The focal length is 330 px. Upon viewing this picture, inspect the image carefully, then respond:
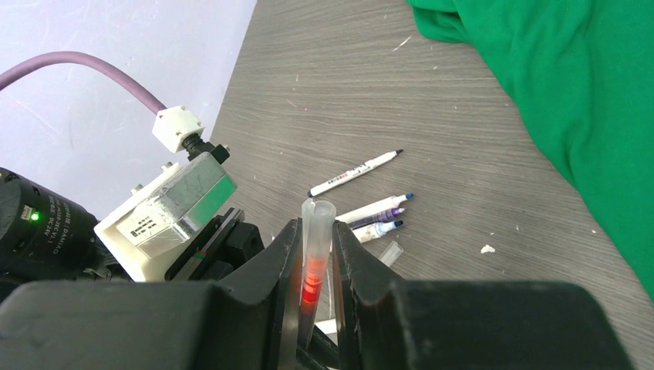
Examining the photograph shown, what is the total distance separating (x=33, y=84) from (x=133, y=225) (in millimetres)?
582

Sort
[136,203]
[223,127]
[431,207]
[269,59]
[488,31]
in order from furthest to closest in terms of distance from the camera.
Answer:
[223,127]
[269,59]
[431,207]
[488,31]
[136,203]

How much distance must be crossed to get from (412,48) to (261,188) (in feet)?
0.933

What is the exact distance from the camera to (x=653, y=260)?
18.2 centimetres

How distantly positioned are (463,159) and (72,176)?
0.655 meters

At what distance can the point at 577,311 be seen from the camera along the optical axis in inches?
1.26

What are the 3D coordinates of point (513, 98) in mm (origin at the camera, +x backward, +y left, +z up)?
(-250, -144, 69)

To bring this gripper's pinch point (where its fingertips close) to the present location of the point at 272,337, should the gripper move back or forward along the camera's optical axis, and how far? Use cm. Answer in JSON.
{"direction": "back", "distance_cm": 9.0}

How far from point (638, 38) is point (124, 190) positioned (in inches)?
29.37

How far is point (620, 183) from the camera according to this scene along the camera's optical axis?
0.198m

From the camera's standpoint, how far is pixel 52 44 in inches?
21.30

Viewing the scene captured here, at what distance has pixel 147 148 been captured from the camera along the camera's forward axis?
0.665 m

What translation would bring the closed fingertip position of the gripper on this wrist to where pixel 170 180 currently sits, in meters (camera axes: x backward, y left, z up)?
(0.011, 0.060, 0.021)

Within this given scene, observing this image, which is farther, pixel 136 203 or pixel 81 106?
pixel 81 106

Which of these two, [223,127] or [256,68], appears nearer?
[256,68]

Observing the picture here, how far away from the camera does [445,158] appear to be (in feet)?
0.987

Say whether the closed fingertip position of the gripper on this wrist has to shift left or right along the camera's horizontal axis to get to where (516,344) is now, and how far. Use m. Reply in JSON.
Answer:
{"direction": "right", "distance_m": 0.021}

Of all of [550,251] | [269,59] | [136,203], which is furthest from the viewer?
[269,59]

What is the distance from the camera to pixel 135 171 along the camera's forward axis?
0.660 m

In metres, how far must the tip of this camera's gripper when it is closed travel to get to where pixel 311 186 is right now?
0.276

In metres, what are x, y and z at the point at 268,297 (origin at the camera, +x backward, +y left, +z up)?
(-0.064, 0.010, -0.021)

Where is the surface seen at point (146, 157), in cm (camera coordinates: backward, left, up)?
(-66.7, 35.5, 6.3)

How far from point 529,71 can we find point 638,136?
7.5 cm

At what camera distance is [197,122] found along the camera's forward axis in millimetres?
171

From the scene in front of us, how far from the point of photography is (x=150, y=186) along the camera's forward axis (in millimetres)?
137

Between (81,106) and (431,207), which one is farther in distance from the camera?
(81,106)

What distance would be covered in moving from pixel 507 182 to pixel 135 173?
65.6cm
